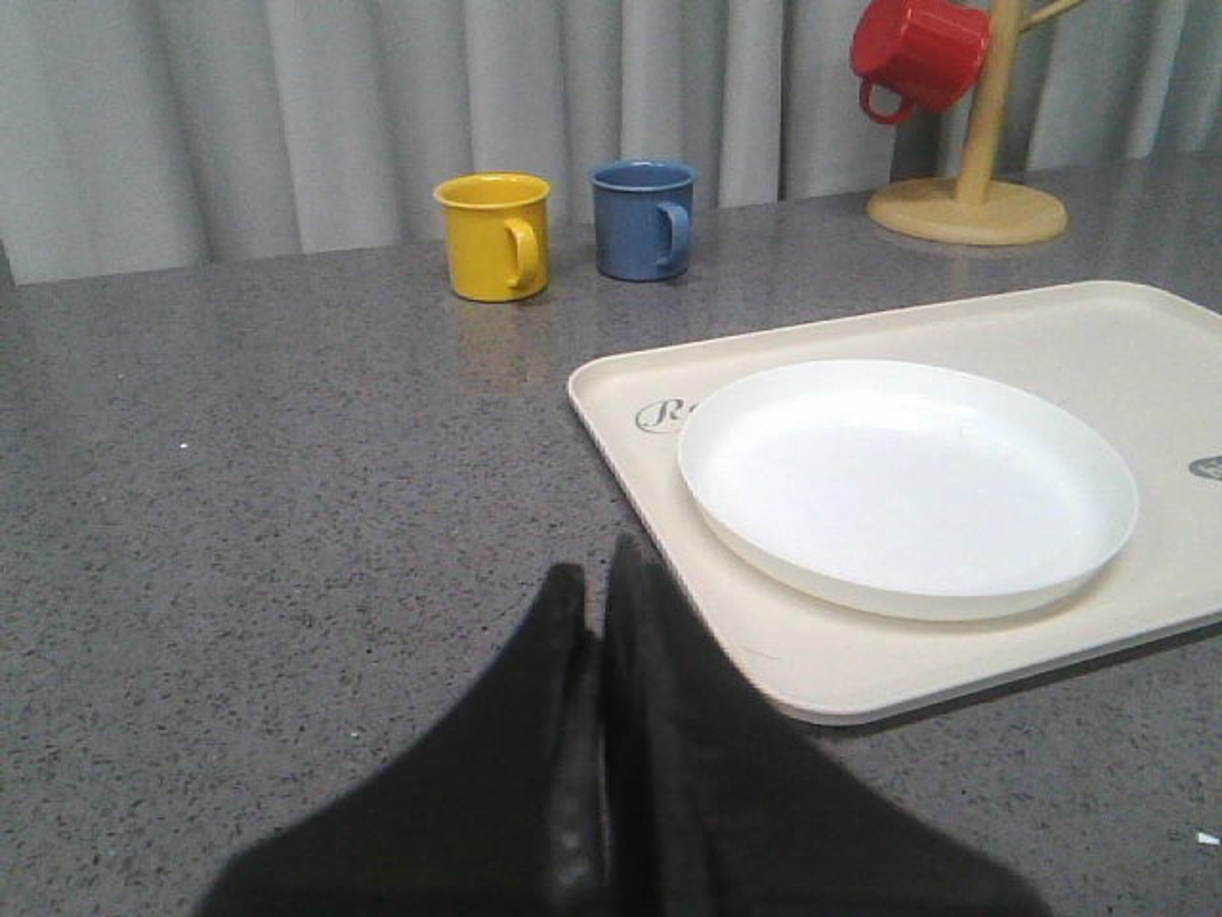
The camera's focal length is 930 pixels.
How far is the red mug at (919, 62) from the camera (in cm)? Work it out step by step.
Actual size ≈ 8.9 cm
Edges: (852, 62), (982, 62)
Size in the image = 982 − 852 = 130 px
Depth = focal length × actual size ÷ size in the image = 930 × 8.9 ÷ 130 = 63.7 cm
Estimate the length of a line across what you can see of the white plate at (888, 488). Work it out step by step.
Actual size ≈ 17.7 cm
Edges: (680, 448), (1131, 530)
Size in the image = √((1131 − 680)² + (530 − 448)²) = 458 px
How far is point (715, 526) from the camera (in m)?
0.370
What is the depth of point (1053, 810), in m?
0.269
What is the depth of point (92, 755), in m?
0.295
